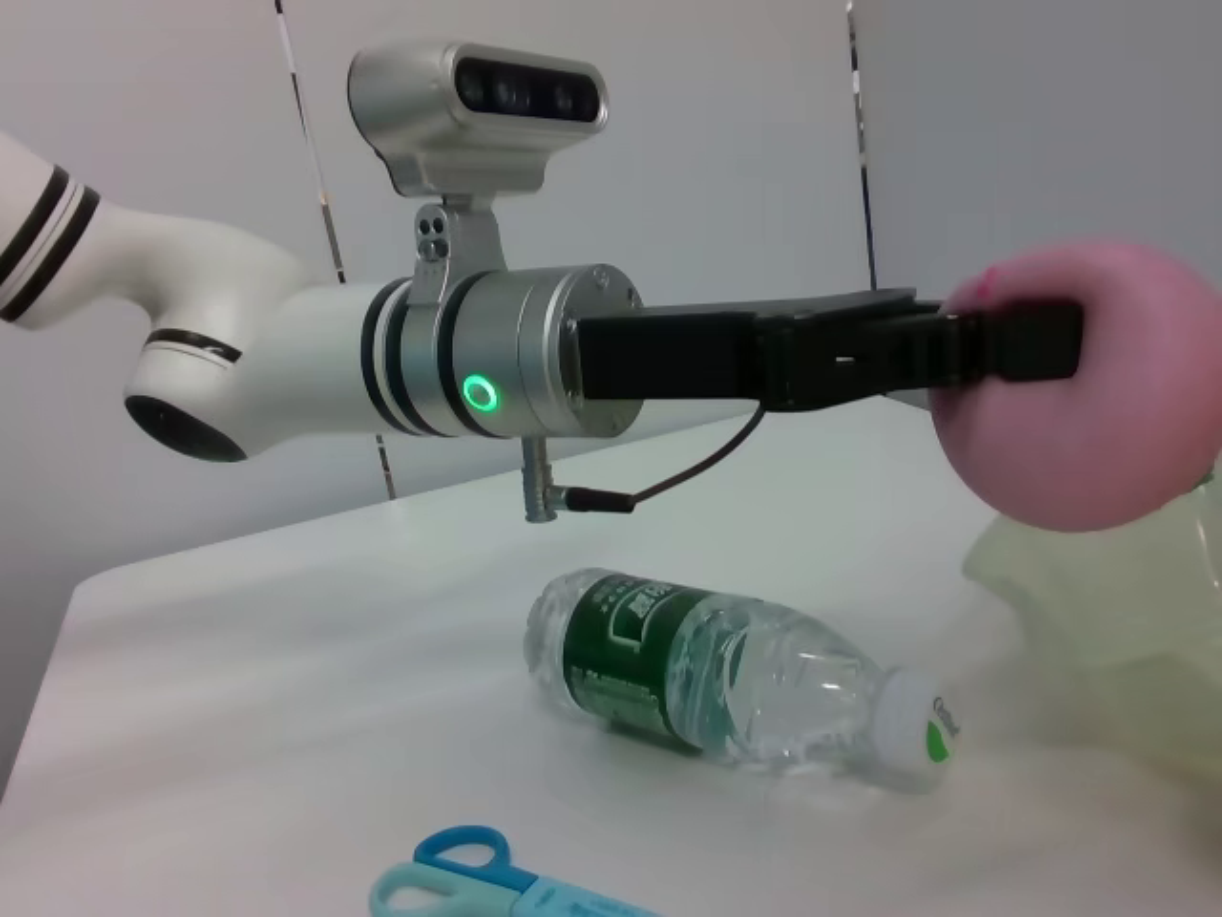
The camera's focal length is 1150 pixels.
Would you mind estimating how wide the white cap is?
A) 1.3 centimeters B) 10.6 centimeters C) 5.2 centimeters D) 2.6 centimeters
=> D
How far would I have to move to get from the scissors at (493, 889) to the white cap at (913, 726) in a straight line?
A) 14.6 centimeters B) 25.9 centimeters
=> A
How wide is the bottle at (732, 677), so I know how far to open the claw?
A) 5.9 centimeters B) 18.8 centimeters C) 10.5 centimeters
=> A
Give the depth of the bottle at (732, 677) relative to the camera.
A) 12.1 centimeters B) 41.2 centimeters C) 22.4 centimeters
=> B
